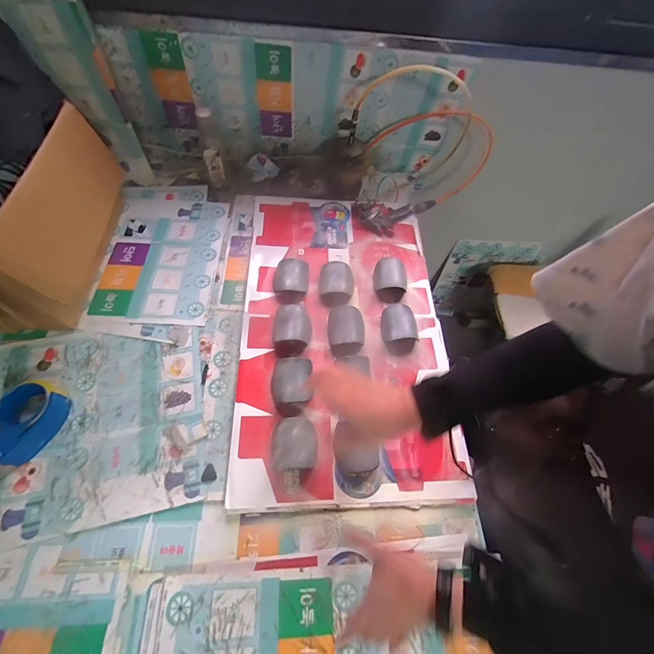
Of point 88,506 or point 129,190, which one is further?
point 129,190

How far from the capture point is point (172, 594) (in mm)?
482

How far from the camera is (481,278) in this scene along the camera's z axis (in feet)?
5.294

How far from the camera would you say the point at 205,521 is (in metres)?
0.556

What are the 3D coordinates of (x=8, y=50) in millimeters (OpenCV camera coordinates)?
(-576, -500, 563)

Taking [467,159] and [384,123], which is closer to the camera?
[384,123]

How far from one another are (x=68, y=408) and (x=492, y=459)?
0.852 metres

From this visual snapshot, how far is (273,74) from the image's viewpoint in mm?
814

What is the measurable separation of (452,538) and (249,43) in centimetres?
117.2

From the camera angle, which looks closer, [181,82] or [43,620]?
[43,620]

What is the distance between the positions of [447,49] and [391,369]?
2.662 ft

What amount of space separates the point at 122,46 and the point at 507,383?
3.688 ft

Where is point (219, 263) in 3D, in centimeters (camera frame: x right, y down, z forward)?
(-27.7, -16.3, 80.8)

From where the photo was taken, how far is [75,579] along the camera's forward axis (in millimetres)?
502

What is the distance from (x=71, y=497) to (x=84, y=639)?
208mm

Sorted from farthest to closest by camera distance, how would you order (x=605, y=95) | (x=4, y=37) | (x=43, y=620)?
(x=605, y=95) > (x=4, y=37) > (x=43, y=620)

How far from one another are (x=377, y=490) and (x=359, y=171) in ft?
2.722

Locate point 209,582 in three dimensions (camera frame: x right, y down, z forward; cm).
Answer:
(-18.8, 41.0, 49.9)

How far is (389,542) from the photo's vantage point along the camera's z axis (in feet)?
1.839

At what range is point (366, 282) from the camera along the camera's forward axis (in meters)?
0.804

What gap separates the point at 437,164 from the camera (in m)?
1.047

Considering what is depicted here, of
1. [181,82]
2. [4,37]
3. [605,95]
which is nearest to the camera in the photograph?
[4,37]

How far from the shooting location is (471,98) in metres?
0.851
